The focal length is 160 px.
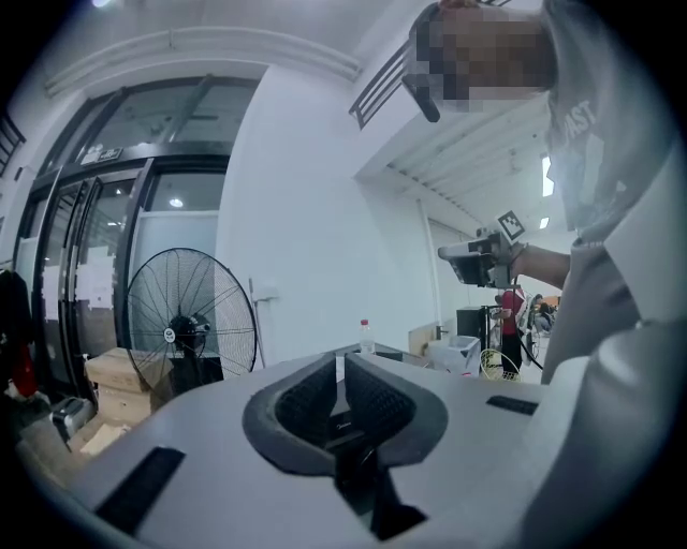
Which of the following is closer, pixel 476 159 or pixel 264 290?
pixel 264 290

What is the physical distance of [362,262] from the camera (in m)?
1.434

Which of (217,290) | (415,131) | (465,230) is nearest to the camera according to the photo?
(217,290)

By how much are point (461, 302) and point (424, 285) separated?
1359mm

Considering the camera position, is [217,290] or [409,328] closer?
[217,290]

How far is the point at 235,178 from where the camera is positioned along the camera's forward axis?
3.239ft

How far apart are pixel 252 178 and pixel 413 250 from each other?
5.872ft

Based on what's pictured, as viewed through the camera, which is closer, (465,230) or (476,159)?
(476,159)

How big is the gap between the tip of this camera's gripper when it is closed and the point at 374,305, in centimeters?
137.7

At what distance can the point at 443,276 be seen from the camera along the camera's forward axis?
2.283m

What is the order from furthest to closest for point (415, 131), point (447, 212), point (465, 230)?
point (465, 230) → point (447, 212) → point (415, 131)

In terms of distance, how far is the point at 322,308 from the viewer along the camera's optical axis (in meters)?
1.202

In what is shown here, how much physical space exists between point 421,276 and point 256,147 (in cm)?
216.0

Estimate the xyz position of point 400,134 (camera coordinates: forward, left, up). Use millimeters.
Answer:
(1028, -482, 1142)

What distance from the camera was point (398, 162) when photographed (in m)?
1.646

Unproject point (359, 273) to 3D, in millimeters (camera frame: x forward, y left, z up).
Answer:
(1401, -152, 7)

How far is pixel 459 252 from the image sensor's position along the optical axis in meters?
0.274

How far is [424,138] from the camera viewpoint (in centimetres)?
127.2

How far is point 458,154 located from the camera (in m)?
1.399

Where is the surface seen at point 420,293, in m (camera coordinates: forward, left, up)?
(1.786, -0.922, -0.217)

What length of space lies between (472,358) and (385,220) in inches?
68.15

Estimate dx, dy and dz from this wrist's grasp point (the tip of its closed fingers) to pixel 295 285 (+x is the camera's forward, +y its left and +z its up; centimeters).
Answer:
(101.6, 33.3, -2.5)

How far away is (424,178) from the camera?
1.902 meters

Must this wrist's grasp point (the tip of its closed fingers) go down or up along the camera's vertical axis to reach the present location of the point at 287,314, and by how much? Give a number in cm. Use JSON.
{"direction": "down", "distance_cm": 22.2}

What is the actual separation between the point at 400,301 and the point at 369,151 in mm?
1517

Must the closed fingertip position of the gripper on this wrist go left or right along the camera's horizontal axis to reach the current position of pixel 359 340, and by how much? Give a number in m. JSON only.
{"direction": "right", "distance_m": 0.141}

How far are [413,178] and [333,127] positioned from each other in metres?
1.236
